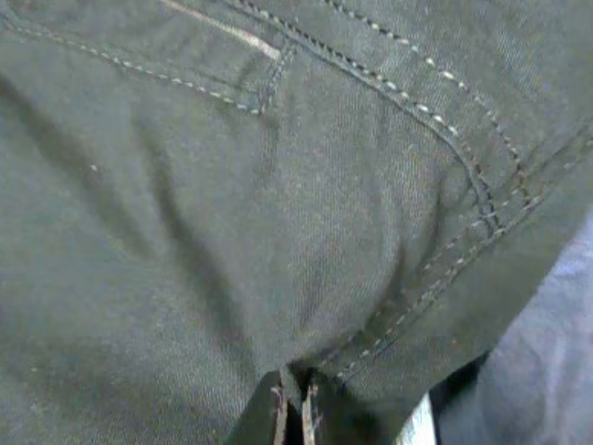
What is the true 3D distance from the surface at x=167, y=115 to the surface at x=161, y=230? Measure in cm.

Estimated: 4.0 cm.

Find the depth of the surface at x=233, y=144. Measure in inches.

That's 6.2 in.

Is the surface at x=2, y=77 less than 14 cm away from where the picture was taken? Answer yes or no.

no

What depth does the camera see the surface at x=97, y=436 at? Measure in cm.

13.1 cm, roughly.

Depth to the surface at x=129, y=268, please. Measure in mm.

The depth is 147 mm.

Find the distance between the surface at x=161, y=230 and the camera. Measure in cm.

It's roughly 15.1 cm from the lens.

